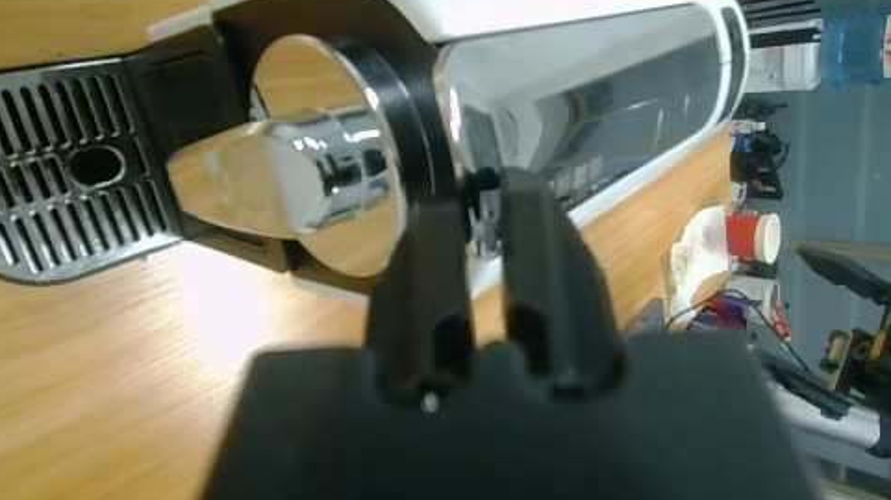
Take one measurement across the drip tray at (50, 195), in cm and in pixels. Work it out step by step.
Actual span ≈ 8.2 cm
Edge pixels: (5, 71), (82, 274)
Apparent span = sqrt((82 - 5)^2 + (274 - 71)^2) = 217 px
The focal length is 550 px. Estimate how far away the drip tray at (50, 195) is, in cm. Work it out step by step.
Depth = focal length * actual span / apparent span = 550 * 8.2 / 217 = 20.8 cm
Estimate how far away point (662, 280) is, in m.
0.774
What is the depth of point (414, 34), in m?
0.130
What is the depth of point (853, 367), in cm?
54.0
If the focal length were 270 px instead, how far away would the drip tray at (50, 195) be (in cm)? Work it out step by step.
Depth = focal length * actual span / apparent span = 270 * 8.2 / 217 = 10.2 cm
